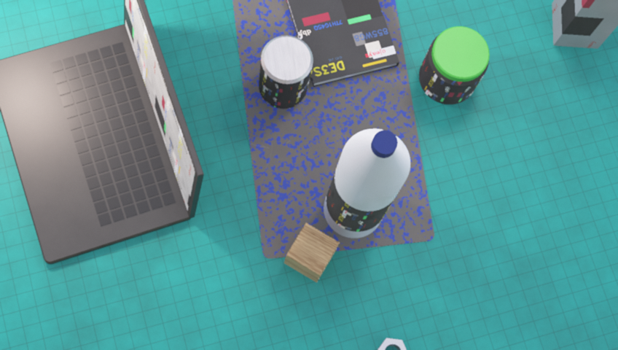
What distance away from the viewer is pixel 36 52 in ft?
5.055

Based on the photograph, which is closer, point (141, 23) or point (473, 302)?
point (141, 23)

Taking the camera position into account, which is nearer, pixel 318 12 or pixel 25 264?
pixel 25 264

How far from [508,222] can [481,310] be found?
0.464 feet

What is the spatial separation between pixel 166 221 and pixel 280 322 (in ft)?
0.717

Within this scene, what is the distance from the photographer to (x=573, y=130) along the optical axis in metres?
1.587

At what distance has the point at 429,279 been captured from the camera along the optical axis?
1.502m

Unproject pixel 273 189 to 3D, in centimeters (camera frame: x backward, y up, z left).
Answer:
(-152.0, -2.2, 5.2)

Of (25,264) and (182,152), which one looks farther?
(25,264)

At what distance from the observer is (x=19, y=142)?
149.9 cm

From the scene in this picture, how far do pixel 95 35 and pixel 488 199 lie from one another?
2.098 feet

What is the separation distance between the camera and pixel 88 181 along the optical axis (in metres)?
1.490

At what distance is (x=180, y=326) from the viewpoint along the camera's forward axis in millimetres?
1454

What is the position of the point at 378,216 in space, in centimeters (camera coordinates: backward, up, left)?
(-141.1, -5.7, -9.5)

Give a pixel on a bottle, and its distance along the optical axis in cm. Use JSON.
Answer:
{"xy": [366, 182], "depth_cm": 127.4}

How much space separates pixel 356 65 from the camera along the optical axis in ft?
5.155

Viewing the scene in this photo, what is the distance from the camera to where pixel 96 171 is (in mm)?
1496

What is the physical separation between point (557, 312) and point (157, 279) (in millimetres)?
581

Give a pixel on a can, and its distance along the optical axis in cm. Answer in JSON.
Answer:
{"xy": [285, 71], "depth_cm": 145.7}
